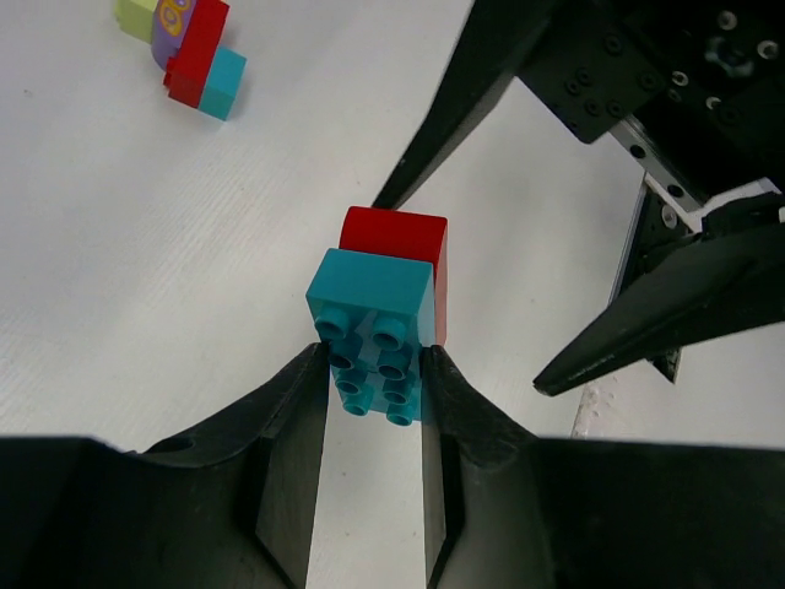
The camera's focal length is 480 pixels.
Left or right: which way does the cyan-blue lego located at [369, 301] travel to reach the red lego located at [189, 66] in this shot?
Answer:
left
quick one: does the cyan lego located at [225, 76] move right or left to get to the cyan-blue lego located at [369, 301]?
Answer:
right
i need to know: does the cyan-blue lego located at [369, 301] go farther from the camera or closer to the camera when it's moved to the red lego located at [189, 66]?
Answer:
farther
